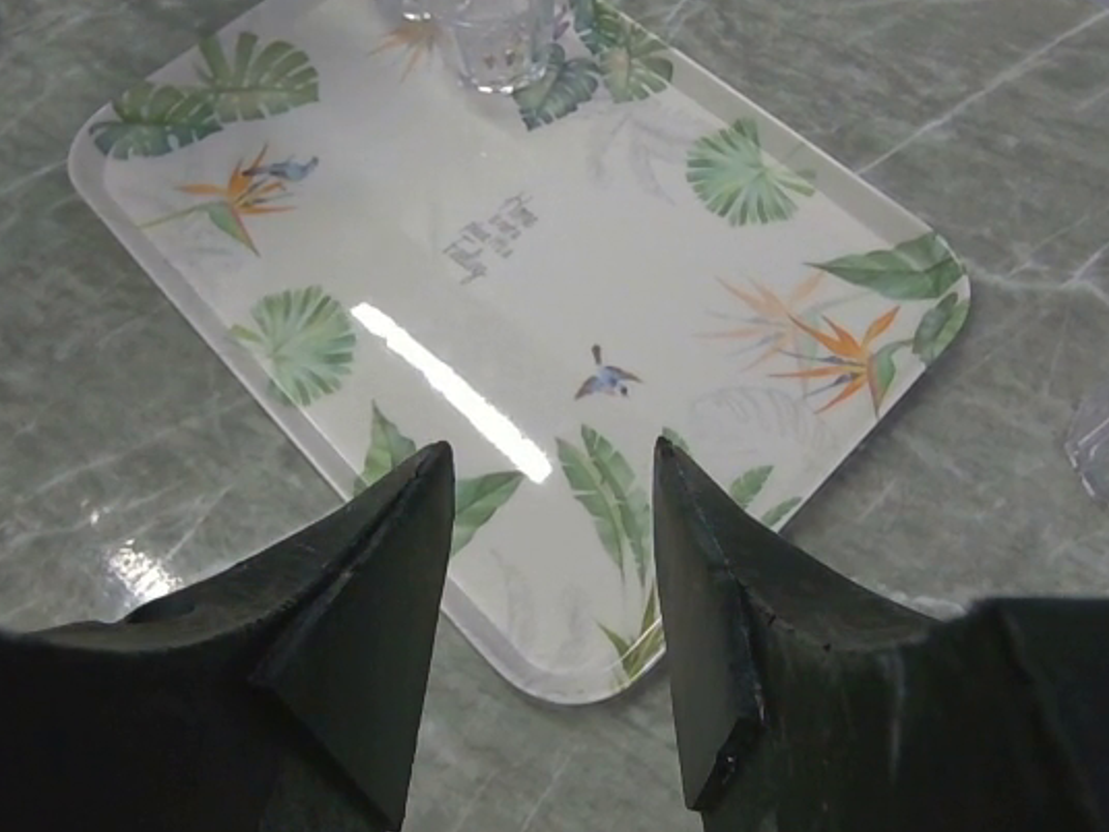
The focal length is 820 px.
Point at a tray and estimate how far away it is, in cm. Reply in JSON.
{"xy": [551, 278], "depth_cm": 43.1}
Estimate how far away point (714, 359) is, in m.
0.41
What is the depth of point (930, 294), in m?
0.42
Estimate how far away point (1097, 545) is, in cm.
36.9
